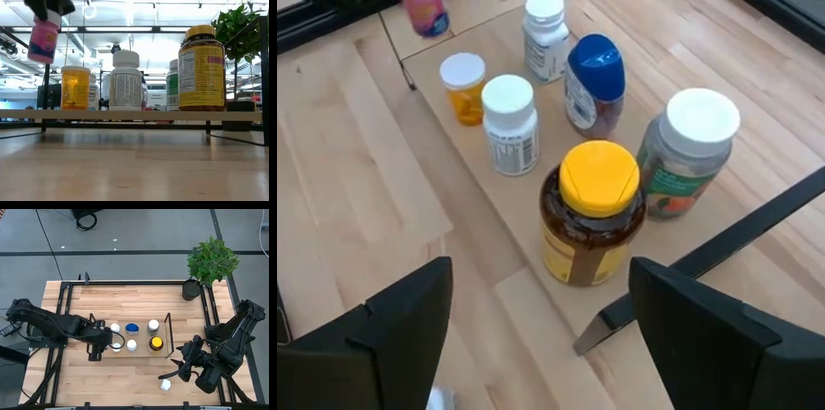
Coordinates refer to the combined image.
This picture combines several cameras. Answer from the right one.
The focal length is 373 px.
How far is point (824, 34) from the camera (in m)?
0.47
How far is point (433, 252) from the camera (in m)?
0.40
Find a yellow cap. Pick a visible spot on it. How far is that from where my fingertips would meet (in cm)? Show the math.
Where the fingertips would meet: at (547, 272), depth ≈ 10.9 cm
Yellow cap: at (596, 211), depth ≈ 21.6 cm
Ahead = object depth - fingertip depth = 21.6 - 10.9 = 10.7 cm
Right of the fingertips ≈ 4.0 cm
Down from the fingertips ≈ -1.7 cm
Total distance = sqrt(ahead^2 + right^2 + down^2) = sqrt(10.7^2 + 4.0^2 + (-1.7)^2) = 11.5 cm
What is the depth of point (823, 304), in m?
0.34
